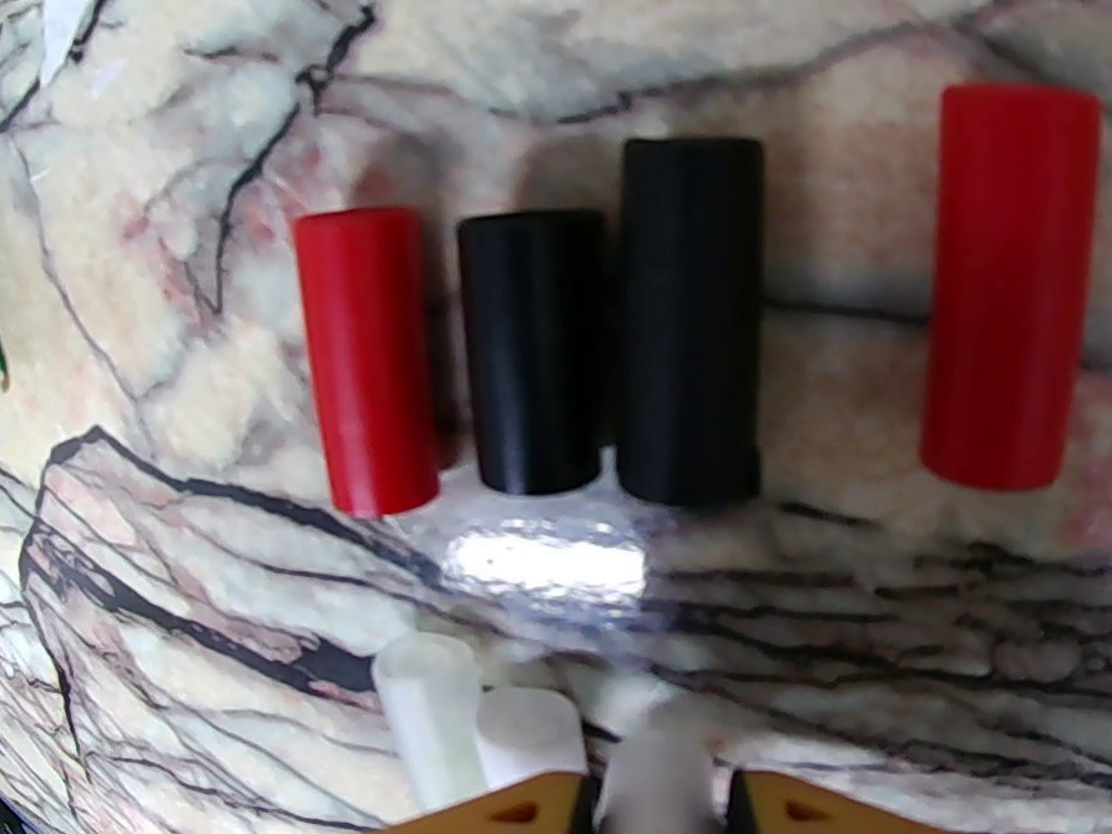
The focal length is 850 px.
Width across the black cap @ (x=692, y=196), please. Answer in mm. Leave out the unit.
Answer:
14
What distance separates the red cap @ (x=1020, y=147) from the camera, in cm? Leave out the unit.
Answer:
6.9
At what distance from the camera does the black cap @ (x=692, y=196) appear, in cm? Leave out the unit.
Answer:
8.2
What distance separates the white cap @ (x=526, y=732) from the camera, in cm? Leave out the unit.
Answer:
10.4
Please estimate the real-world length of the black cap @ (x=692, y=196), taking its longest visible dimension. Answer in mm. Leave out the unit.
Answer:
37
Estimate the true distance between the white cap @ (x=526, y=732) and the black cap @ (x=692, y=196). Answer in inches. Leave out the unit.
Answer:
3.0
